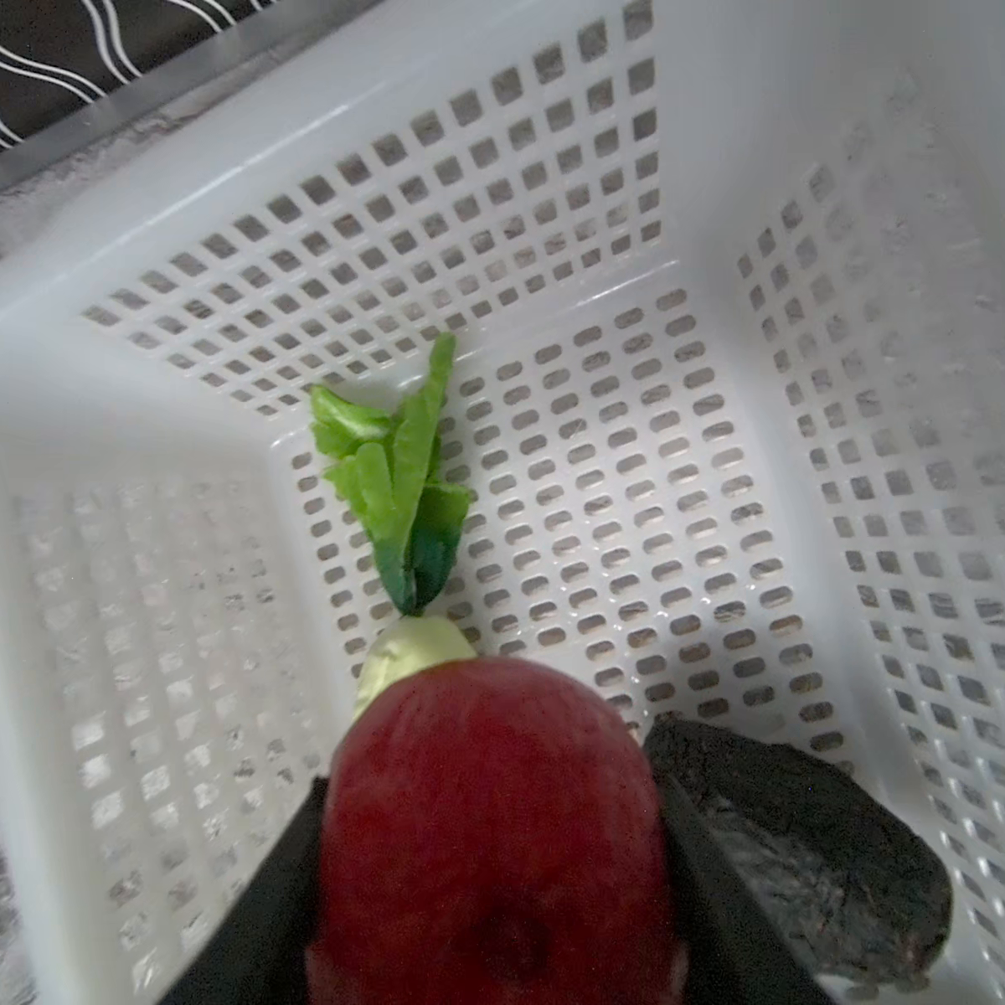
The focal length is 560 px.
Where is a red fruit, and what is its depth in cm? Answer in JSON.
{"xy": [493, 881], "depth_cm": 6.6}
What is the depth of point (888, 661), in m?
0.17
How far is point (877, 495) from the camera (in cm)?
15.3
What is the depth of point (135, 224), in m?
0.14
